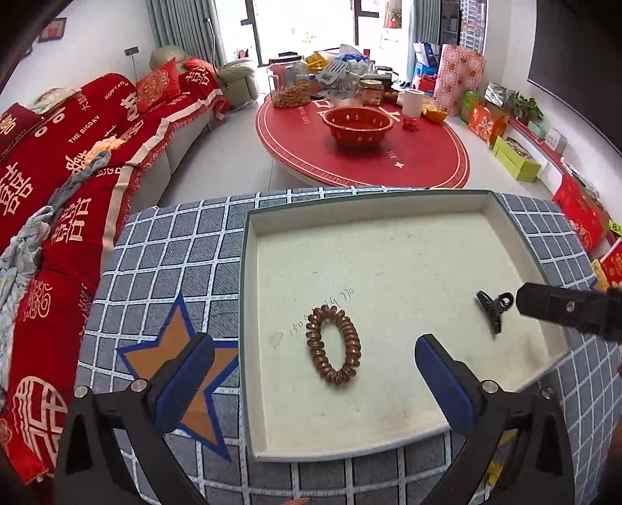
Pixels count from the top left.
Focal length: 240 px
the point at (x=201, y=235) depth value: 0.260 metres.
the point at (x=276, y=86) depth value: 0.765 metres.
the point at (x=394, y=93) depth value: 0.778 metres.
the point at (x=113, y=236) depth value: 0.636 metres.
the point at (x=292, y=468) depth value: 0.128 metres.
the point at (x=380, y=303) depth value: 0.195 metres.
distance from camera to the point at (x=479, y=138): 1.501 metres.
